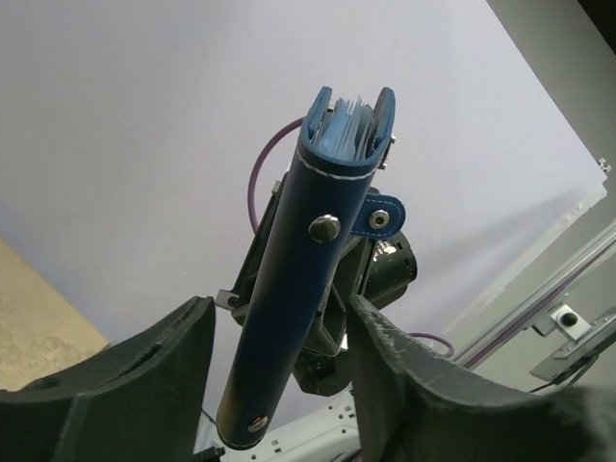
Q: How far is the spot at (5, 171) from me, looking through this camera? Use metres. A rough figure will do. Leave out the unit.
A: 0.71
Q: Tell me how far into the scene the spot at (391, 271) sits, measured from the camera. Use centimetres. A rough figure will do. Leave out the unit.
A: 32
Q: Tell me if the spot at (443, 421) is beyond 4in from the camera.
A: no
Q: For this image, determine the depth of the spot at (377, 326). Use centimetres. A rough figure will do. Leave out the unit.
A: 11
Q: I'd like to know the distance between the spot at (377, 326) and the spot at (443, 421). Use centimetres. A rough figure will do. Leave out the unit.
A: 6
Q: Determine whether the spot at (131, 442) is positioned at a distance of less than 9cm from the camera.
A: yes
